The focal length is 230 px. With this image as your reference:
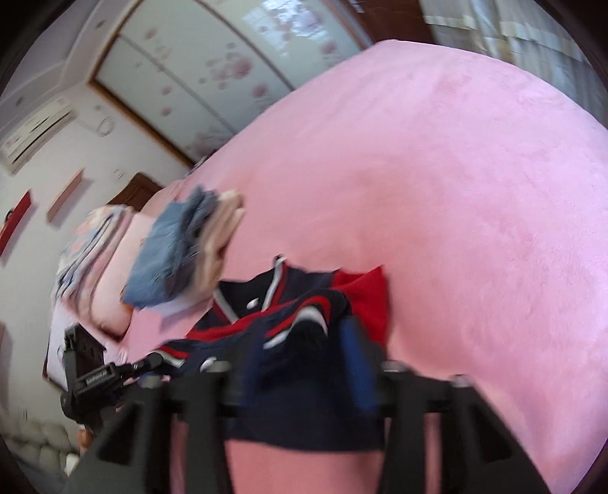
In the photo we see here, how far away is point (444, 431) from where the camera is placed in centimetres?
5.5

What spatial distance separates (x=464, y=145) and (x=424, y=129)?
8.2 cm

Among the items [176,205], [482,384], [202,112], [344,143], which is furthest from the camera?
[202,112]

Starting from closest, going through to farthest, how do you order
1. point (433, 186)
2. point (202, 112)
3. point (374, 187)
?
point (433, 186)
point (374, 187)
point (202, 112)

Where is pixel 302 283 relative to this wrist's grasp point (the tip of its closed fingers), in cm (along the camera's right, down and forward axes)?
(-0.4, -1.2, 13.2)

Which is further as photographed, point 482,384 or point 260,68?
point 260,68

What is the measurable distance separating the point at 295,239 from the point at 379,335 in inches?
7.57

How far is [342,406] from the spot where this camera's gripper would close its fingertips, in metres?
0.091

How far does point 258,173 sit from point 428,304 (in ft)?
1.772

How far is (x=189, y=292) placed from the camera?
398 mm

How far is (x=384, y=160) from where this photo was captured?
0.295m

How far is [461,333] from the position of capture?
143 mm

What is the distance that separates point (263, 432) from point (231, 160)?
98.7 cm

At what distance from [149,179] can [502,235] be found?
2214 mm

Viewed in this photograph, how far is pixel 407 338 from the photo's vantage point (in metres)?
0.171

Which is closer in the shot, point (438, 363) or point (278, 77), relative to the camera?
point (438, 363)

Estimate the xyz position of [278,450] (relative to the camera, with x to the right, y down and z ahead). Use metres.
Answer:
(-0.027, 0.189, 0.175)

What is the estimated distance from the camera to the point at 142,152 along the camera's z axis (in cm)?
170.5

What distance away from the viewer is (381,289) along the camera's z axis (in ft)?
0.639

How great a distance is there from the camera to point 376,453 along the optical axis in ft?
0.415

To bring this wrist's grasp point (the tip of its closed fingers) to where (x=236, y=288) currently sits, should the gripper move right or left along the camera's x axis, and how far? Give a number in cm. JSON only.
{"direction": "left", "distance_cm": 10.3}

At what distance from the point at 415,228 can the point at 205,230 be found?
38.3 centimetres

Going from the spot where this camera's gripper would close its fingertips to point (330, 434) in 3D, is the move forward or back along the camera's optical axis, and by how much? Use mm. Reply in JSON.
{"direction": "forward", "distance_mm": 24}

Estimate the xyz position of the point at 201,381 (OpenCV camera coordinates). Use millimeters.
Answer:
(-36, 41, 67)

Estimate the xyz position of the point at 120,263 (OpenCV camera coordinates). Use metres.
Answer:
(-0.838, 0.006, 0.811)

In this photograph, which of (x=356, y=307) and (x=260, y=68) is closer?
(x=356, y=307)

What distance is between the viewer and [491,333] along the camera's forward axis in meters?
0.125
